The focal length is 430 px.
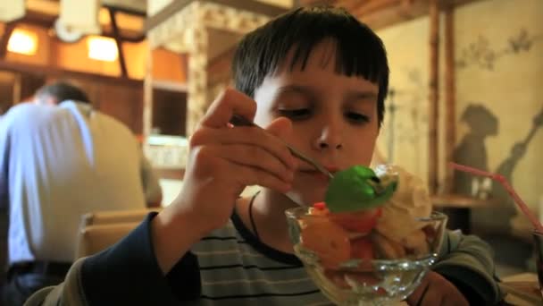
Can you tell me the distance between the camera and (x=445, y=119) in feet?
10.5

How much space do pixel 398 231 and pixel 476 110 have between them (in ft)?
9.79

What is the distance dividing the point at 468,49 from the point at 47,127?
9.07ft

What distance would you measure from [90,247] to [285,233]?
1.36ft

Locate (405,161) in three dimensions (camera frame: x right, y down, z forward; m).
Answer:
(1.10, 0.07, 3.54)

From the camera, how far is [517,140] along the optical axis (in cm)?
284

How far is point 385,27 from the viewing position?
12.2ft

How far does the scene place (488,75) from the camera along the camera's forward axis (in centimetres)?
299

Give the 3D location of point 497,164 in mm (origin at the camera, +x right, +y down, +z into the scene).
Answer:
(1536, 76, 2947)

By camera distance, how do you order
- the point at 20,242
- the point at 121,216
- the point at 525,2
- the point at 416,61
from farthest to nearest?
1. the point at 416,61
2. the point at 525,2
3. the point at 20,242
4. the point at 121,216

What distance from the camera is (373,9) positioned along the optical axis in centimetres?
359

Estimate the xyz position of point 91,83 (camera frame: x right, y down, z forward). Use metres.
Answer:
(-2.71, -1.04, 6.51)

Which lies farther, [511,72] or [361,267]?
[511,72]

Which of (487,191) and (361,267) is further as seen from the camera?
(487,191)

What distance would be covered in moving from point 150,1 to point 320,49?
16.0 ft

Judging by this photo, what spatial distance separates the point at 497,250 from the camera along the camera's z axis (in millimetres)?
2971

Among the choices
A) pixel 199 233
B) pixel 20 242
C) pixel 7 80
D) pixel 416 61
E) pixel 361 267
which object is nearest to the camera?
pixel 361 267

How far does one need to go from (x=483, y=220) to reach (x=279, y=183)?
9.79ft

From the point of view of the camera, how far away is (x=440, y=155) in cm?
325

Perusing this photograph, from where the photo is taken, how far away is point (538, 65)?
272 cm

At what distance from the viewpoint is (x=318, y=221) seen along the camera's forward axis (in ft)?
1.31

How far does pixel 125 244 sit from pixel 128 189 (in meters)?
1.68

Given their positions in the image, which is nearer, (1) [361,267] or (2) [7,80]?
(1) [361,267]
